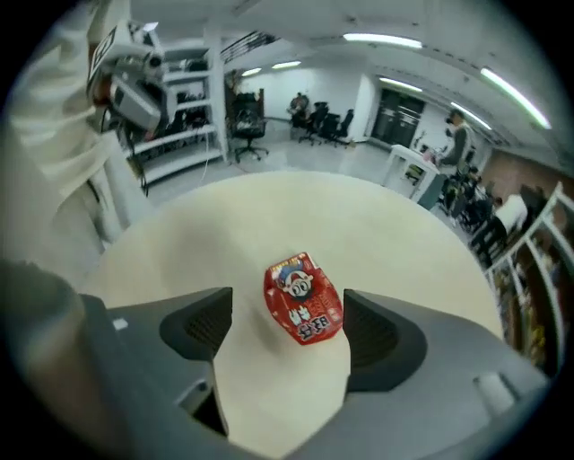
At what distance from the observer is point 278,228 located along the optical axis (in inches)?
8.27

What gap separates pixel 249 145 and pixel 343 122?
2853mm

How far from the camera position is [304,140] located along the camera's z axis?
355.4 cm

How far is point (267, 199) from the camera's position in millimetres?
259

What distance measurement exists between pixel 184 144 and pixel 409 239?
3.022 m

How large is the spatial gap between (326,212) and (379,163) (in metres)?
4.143

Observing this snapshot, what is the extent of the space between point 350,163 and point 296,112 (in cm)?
197.7

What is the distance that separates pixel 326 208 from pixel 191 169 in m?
2.465

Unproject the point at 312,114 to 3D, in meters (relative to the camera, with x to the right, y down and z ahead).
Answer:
(0.606, -2.630, 2.709)

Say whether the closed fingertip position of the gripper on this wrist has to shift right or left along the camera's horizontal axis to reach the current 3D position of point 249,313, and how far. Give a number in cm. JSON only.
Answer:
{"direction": "left", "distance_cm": 3.2}

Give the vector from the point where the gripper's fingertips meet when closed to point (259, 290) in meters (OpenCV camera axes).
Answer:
(-0.024, 0.021, 0.036)

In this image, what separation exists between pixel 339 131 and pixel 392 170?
72.30 inches

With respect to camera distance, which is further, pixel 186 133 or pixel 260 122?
pixel 260 122

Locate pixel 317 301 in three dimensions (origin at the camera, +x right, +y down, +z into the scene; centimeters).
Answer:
(3.0, 7.4, 11.9)

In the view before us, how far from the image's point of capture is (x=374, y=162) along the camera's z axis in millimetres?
3076

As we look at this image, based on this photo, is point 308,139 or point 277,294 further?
point 308,139

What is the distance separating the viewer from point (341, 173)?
7.134 feet

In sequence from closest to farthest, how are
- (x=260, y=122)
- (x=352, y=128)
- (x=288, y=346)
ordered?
(x=288, y=346), (x=260, y=122), (x=352, y=128)

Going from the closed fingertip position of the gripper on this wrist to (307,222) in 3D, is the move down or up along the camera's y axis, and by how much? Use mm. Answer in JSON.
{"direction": "up", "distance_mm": 57}

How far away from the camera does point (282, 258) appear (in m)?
0.175

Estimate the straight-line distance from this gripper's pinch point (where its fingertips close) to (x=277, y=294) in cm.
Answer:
2.9

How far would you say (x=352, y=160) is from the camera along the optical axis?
2.828 m

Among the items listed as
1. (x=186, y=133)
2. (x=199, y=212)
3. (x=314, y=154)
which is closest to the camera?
(x=199, y=212)

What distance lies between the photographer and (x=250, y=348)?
3.94 inches

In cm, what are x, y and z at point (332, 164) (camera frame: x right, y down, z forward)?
(86.6, -114.6, 242.3)

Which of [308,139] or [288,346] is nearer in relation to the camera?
[288,346]

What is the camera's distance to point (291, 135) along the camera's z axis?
3.598 meters
